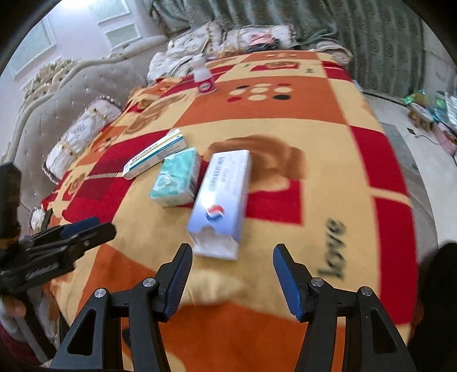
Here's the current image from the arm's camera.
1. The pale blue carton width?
roughly 5.1 centimetres
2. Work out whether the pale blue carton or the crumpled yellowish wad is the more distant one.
the pale blue carton
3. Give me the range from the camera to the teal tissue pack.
roughly 19.5 centimetres
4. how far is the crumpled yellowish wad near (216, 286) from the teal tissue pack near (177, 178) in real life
roughly 12.4 centimetres
